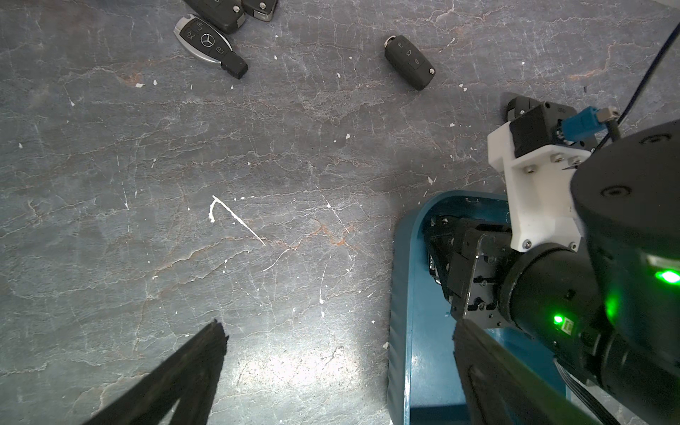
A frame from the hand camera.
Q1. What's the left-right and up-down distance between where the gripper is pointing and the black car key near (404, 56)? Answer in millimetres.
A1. 77 to the right; 106 up

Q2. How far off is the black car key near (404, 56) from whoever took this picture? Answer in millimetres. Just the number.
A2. 279

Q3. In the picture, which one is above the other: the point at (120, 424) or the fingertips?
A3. the fingertips

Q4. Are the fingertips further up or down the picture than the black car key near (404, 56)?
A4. down

